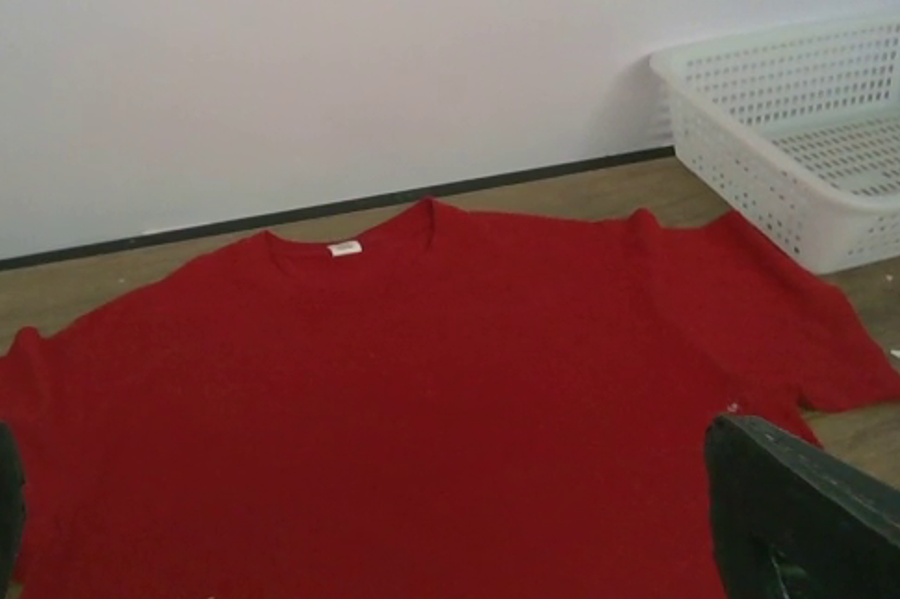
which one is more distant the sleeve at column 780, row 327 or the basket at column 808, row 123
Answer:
the basket
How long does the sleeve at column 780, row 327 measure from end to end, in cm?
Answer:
approx. 21.9 cm
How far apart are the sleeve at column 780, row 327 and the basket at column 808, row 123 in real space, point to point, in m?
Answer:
approx. 0.321 m
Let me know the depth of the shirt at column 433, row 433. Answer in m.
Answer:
approx. 0.481 m
